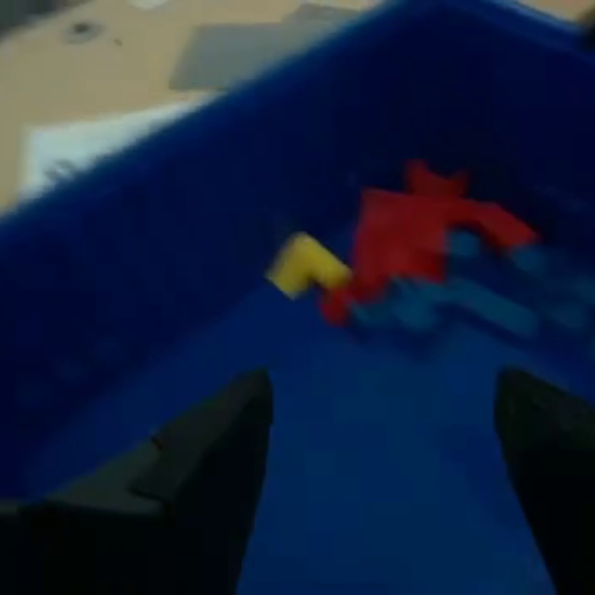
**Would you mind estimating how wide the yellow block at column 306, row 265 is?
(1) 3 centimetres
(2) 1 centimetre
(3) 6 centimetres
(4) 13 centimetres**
3

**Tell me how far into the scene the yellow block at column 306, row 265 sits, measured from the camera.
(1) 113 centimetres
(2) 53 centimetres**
2

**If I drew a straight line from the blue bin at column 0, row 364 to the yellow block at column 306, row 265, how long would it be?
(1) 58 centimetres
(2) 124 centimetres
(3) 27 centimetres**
3

